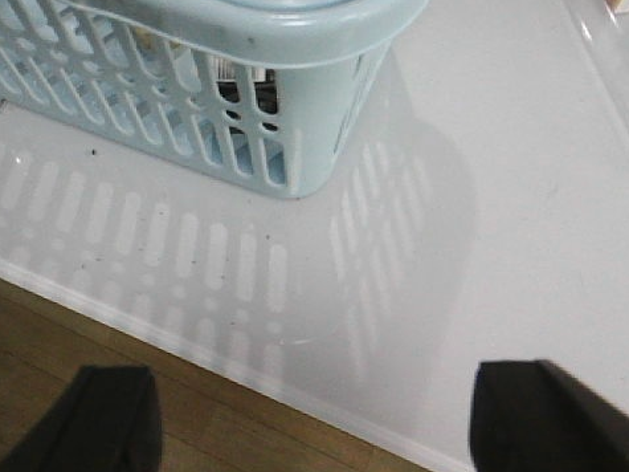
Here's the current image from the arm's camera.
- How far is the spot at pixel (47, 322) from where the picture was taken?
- around 118.9 centimeters
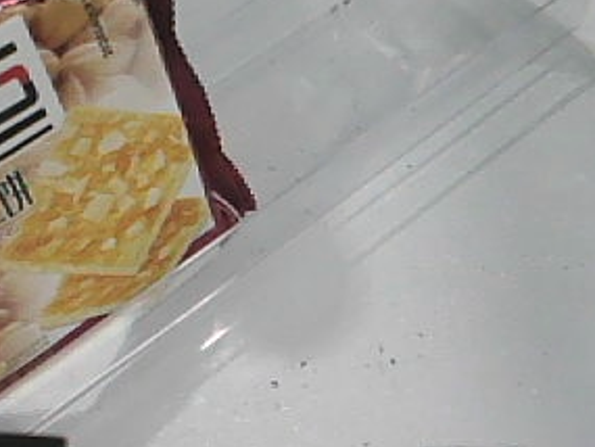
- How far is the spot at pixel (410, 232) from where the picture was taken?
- around 37.9 centimeters
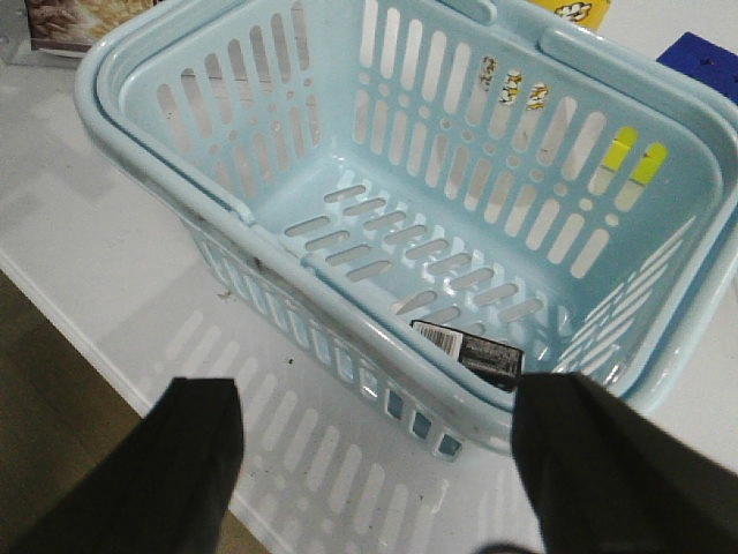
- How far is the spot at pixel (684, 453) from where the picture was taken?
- around 8.0 centimeters
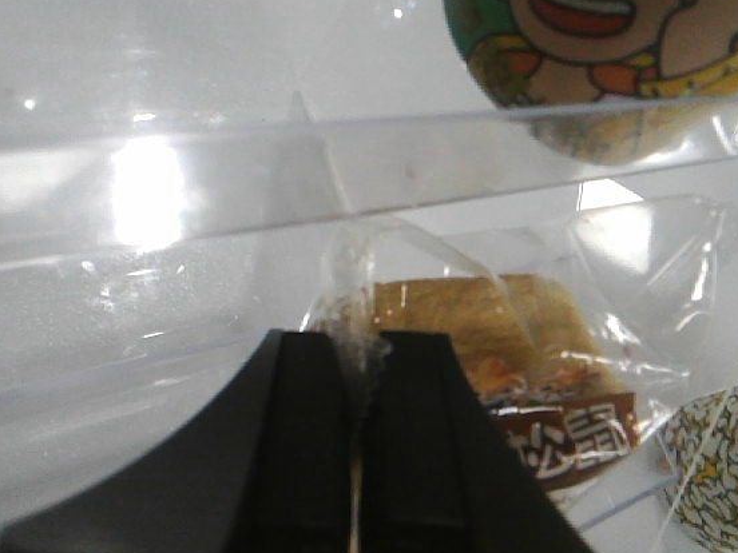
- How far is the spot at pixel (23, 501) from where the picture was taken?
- around 23.6 centimeters
